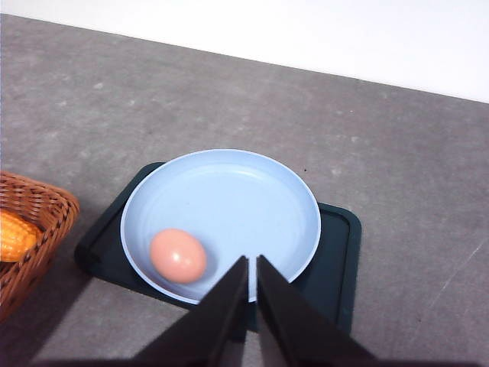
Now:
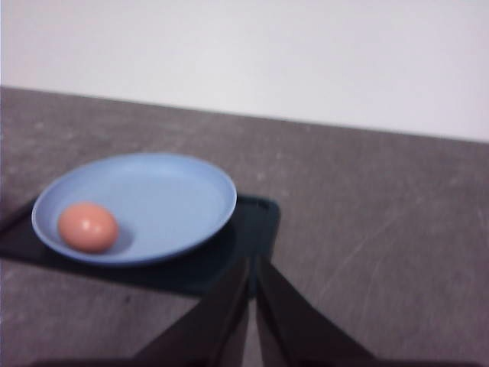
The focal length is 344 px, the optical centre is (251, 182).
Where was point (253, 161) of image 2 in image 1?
[326, 148]
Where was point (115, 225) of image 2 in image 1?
[203, 255]
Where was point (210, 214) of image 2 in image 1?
[291, 233]
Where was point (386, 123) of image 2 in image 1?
[477, 93]
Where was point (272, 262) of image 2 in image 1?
[356, 301]
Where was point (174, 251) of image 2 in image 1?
hidden
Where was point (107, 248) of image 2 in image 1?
[196, 280]
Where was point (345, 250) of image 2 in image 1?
[433, 286]
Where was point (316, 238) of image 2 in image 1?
[402, 267]
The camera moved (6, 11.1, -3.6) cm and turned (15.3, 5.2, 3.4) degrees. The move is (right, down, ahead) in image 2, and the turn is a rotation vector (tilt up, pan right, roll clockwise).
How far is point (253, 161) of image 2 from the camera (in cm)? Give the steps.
In image 1: (326, 148)
Lens distortion: small
Without the rotation = (326, 148) rotated by (-15.3, -5.2, -3.4) degrees = (295, 237)
Shift in y = 237 - 161 = 76 px
Pixels from centre = 237 - 182 = 55 px
Depth = (focal length * move down - pixels from centre * move ahead) / shift = (344 * 11.1 - 55 * (-3.6)) / 76 = (3818.4 - (-198)) / 76 = 4016.4 / 76 = 52.8 cm
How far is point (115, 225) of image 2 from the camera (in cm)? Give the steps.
In image 1: (203, 255)
Lens distortion: small
Without the rotation = (203, 255) rotated by (-15.3, -5.2, -3.4) degrees = (172, 366)
Shift in y = 366 - 225 = 141 px
Pixels from centre = 366 - 182 = 184 px
Depth = (focal length * move down - pixels from centre * move ahead) / shift = (344 * 11.1 - 184 * (-3.6)) / 141 = (3818.4 - (-662.4)) / 141 = 4480.8 / 141 = 31.8 cm
